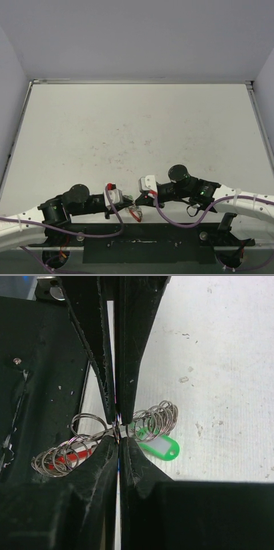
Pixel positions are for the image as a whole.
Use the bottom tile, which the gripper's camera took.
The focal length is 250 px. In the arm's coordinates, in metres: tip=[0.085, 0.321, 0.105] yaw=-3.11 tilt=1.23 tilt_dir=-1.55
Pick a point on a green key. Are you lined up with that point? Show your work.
Green key: pixel (158, 447)
Where the gripper would land, going straight down: (114, 467)
Offset right in the picture ≈ 0.044 m
Offset up in the picture ≈ 0.022 m
Picture right, in the arm's axes = (cos(yaw), sin(yaw)) = (cos(-3.11), sin(-3.11)) = (-1.000, -0.032)
Picture up, in the arm's axes = (-sin(yaw), cos(yaw)) = (0.032, -1.000)
Move = offset right × picture right + offset up × picture up = 0.044 × (-1.000, -0.032) + 0.022 × (0.032, -1.000) = (-0.043, -0.023) m
New position = tip + move = (0.085, 0.321) + (-0.043, -0.023) = (0.042, 0.298) m
Distance to move = √((-0.043)² + (-0.023)²) = 0.049 m
Lined up (within 0.02 m)? 0.049 ≥ 0.02, so no
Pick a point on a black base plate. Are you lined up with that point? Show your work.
Black base plate: pixel (26, 361)
Where the gripper would land, going straight down: (114, 467)
Offset right in the picture ≈ -0.101 m
Offset up in the picture ≈ 0.115 m
Picture right, in the arm's axes = (cos(yaw), sin(yaw)) = (cos(-3.11), sin(-3.11)) = (-1.000, -0.032)
Picture up, in the arm's axes = (-sin(yaw), cos(yaw)) = (0.032, -1.000)
Move = offset right × picture right + offset up × picture up = -0.101 × (-1.000, -0.032) + 0.115 × (0.032, -1.000) = (0.105, -0.112) m
New position = tip + move = (0.085, 0.321) + (0.105, -0.112) = (0.190, 0.209) m
Distance to move = √(0.105² + (-0.112)²) = 0.154 m
Lined up (within 0.02 m)? 0.154 ≥ 0.02, so no
